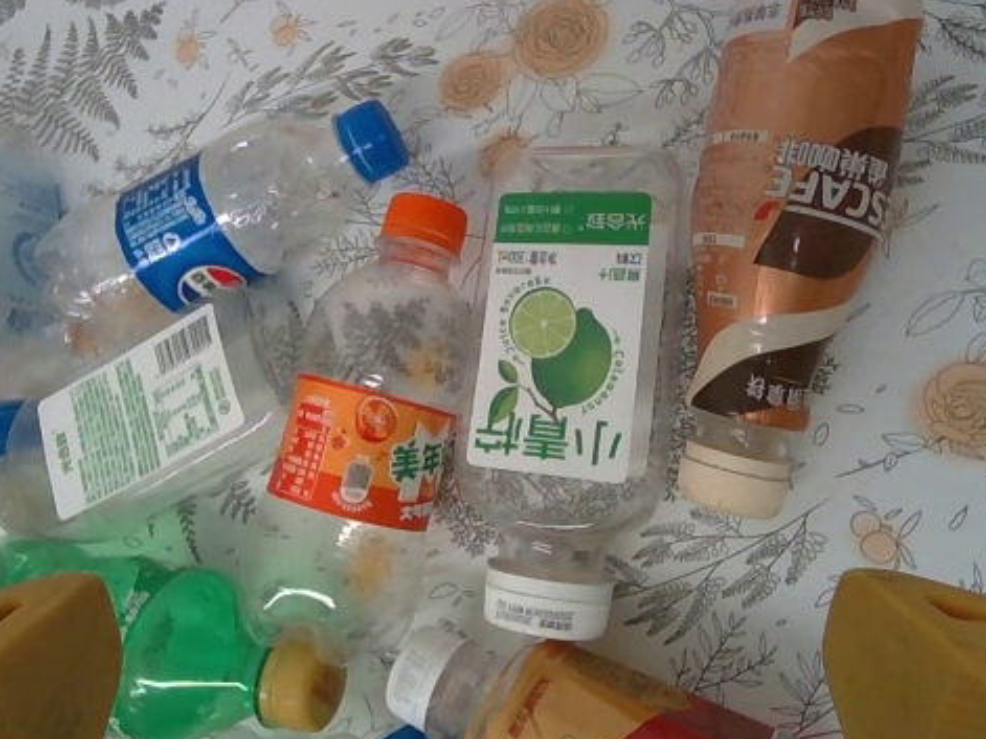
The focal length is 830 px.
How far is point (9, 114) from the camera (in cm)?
45.2
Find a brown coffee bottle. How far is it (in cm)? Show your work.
Pixel: (790, 212)
Endpoints: (693, 222), (874, 256)
Size in the image = sqrt((874 - 693)^2 + (256 - 222)^2) = 184 px
Real size: about 5.2 cm
Distance = focal length * real size / size in the image = 830 * 5.2 / 184 = 23.5 cm
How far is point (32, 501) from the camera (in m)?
0.328
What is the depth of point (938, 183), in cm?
27.1
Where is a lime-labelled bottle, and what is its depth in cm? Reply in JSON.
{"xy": [568, 379], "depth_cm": 26.0}
